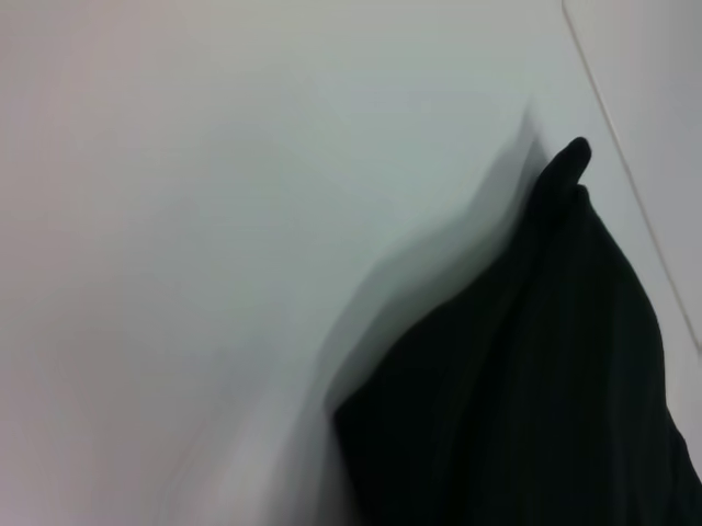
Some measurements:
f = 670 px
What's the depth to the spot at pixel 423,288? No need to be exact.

24 centimetres

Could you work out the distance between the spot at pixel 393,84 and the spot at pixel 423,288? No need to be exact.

7 centimetres

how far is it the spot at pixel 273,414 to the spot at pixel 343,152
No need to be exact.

8 centimetres

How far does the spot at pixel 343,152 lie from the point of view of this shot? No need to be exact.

21 centimetres

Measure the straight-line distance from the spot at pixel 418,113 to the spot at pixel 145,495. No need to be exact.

16 centimetres

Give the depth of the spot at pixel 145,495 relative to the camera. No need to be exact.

15 centimetres

